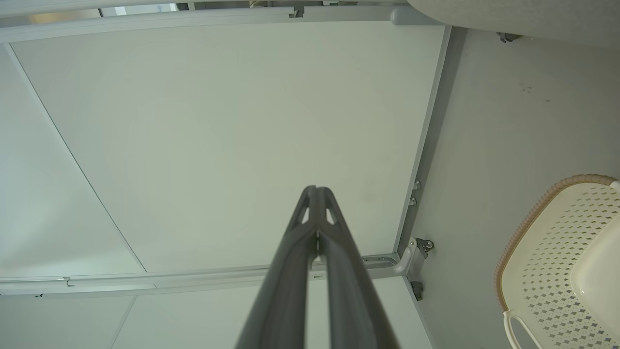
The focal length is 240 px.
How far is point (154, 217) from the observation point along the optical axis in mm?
913

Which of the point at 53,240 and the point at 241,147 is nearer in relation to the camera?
the point at 241,147

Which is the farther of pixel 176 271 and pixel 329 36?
pixel 176 271

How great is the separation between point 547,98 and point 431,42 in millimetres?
327

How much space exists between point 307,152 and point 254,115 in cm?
21.1

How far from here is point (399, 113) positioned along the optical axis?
75.9 centimetres

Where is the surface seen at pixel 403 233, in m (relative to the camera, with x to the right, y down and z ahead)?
(0.445, 0.284, 1.116)

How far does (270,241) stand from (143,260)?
573 millimetres

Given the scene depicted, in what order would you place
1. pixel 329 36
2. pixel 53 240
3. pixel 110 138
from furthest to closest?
pixel 53 240 > pixel 110 138 > pixel 329 36

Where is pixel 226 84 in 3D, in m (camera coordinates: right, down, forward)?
(-0.238, -0.258, 0.680)

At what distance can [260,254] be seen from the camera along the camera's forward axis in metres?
1.064

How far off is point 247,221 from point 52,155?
0.681 m

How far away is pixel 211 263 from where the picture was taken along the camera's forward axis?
1.071 metres

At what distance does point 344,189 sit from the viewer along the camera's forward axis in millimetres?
906

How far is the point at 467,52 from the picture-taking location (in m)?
0.657

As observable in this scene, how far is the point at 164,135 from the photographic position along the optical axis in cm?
74.3

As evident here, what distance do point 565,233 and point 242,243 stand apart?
0.975 metres

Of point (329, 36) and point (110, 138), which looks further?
point (110, 138)

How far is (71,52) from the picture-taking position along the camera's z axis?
1.985 feet

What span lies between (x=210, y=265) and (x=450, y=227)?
39.40 inches

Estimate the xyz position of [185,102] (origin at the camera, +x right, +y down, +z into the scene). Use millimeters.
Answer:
(-365, -211, 697)

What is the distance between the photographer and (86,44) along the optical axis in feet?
1.969

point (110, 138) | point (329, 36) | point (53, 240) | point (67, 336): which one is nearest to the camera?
point (329, 36)
